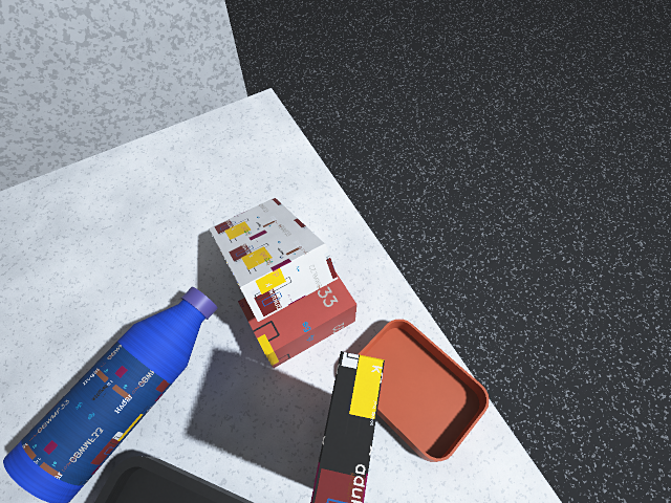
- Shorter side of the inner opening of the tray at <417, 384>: 7.0 cm
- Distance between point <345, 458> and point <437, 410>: 19.2 cm
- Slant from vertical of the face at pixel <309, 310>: 90°
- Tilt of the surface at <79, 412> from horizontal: 4°
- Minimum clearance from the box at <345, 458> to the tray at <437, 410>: 0.4 cm
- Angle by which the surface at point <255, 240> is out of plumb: 58°
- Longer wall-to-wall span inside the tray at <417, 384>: 10.0 cm
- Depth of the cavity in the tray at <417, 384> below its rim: 2.0 cm
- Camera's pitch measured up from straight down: 28°
